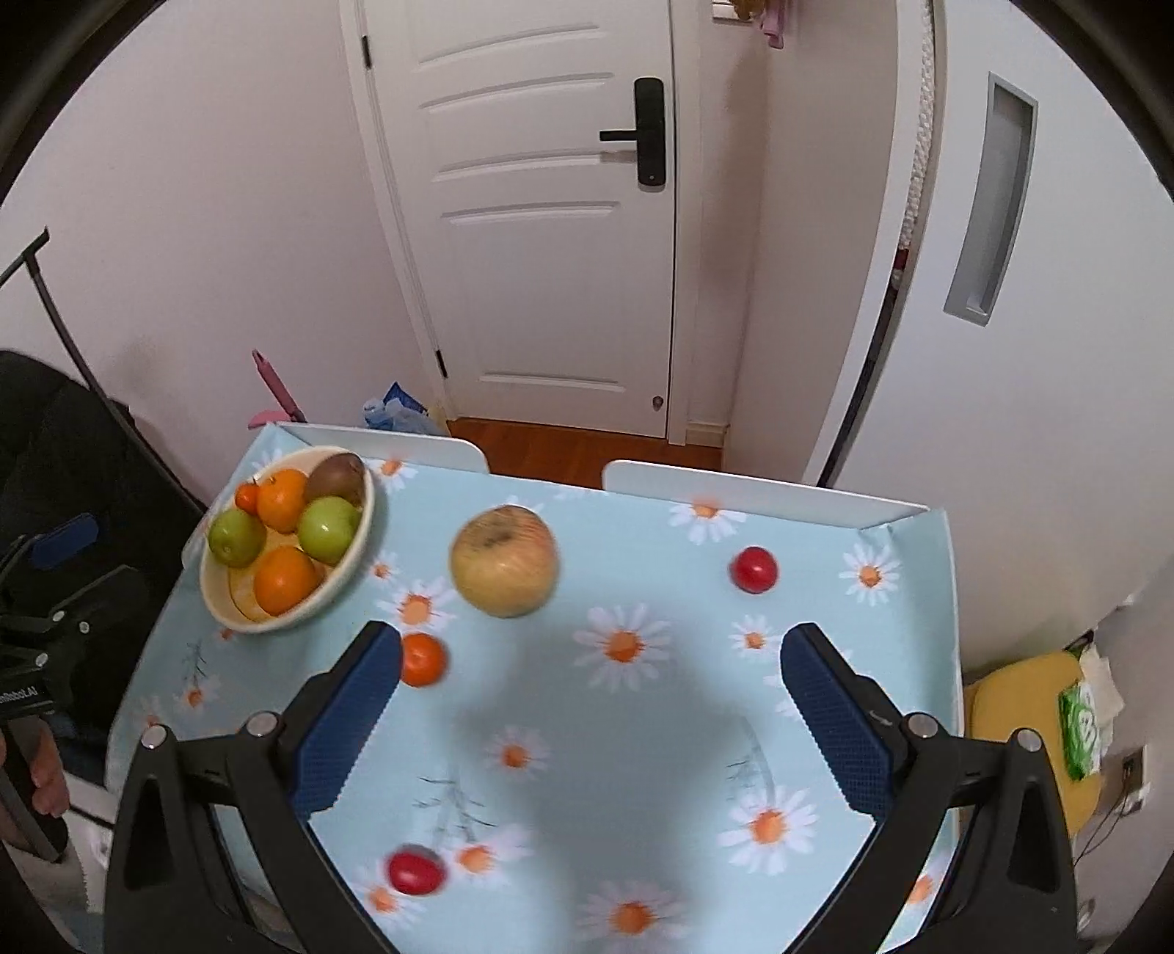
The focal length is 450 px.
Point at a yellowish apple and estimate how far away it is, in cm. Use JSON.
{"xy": [503, 558], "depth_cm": 25.9}
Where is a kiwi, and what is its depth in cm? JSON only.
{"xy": [340, 475], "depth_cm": 32.2}
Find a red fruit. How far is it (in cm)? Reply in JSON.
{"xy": [752, 571], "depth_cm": 28.5}
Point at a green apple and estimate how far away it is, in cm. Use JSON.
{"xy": [328, 525], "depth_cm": 29.8}
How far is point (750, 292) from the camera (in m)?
0.94
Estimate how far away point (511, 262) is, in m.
1.07
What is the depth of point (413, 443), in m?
0.38
